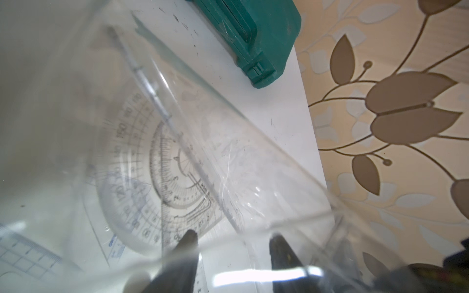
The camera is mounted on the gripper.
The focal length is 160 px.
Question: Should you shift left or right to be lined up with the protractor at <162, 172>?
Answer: Left

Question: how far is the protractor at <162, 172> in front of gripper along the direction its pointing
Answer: 101 mm

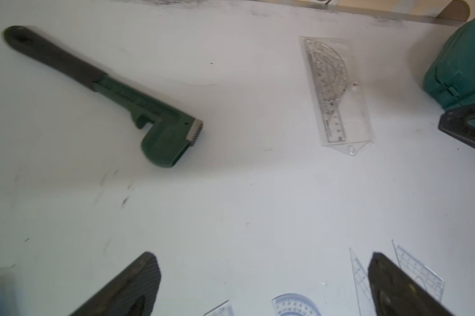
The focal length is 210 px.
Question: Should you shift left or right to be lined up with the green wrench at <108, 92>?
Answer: Left

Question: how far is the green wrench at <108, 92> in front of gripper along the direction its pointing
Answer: 166 mm

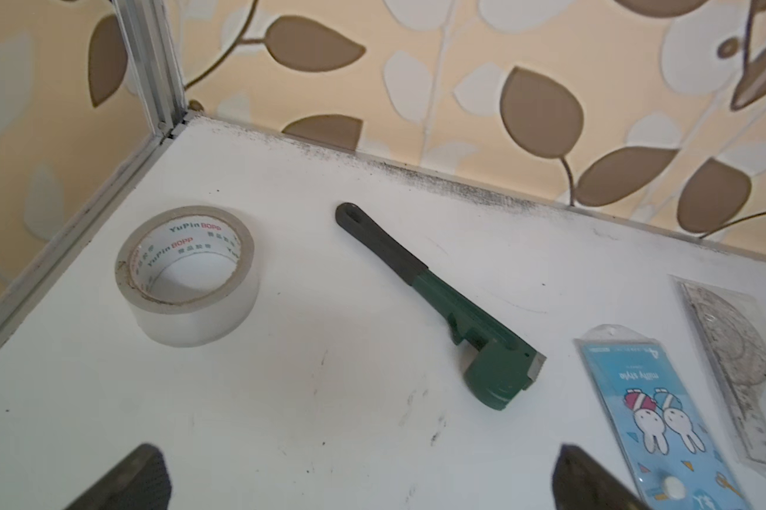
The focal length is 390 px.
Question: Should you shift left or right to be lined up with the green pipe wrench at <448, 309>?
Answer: Right

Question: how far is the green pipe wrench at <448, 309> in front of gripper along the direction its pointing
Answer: 210 mm

